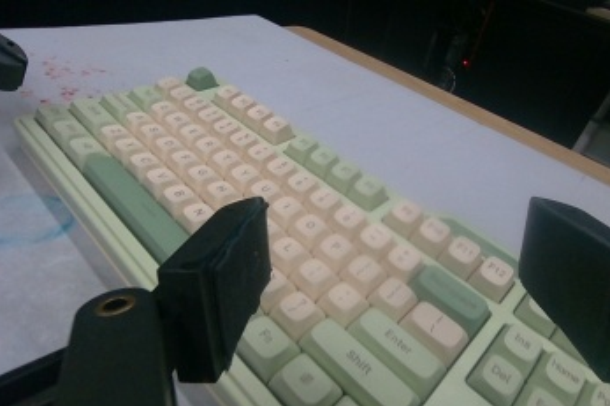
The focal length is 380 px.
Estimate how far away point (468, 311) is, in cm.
17.0
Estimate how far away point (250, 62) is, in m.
0.432
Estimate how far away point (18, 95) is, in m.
0.291
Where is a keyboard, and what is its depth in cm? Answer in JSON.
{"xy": [399, 331], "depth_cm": 16.0}
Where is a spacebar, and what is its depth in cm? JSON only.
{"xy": [152, 224], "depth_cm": 18.2}
